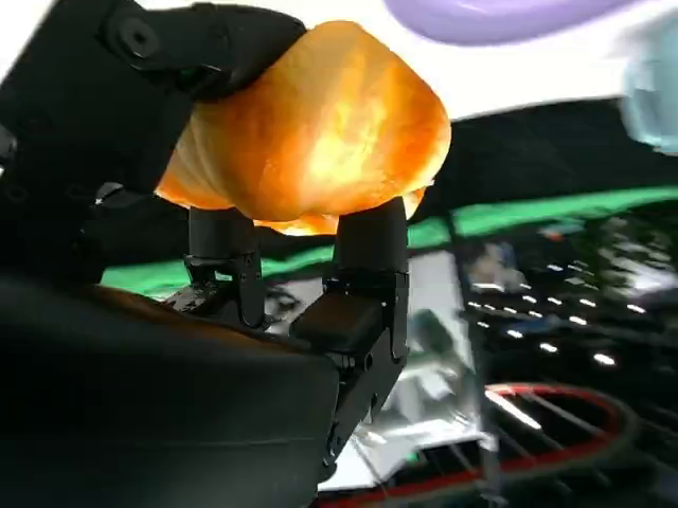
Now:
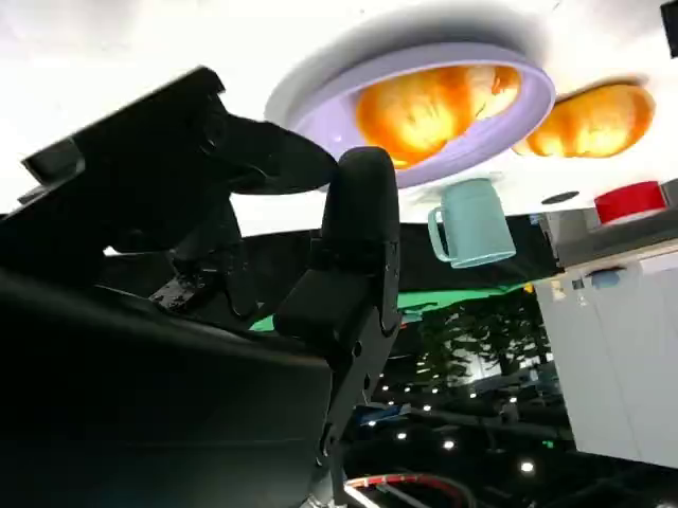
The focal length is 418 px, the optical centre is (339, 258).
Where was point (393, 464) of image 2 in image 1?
[540, 375]
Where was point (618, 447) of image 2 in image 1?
out of view
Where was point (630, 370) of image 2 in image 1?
out of view
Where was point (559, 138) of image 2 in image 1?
out of view
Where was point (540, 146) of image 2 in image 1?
out of view
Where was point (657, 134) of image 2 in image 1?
out of view
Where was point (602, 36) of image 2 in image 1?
out of view
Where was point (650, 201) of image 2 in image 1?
out of view
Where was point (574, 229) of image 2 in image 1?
out of view
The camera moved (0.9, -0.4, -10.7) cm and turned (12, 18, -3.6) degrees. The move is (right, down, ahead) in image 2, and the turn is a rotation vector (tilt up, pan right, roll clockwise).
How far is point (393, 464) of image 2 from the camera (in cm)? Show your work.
Match in image 1: (540, 375)
Lens distortion: small
Corrected for the turn = (540, 375) rotated by (-12, -18, 3.6) degrees = (395, 469)
Disparity in y = 469 - 464 = 5 px, too small to triangulate
Depth by eye ≈ 396.1 cm
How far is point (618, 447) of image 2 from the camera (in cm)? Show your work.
Match in image 1: out of view, so can't triangulate
Depth by eye ≈ 226.8 cm
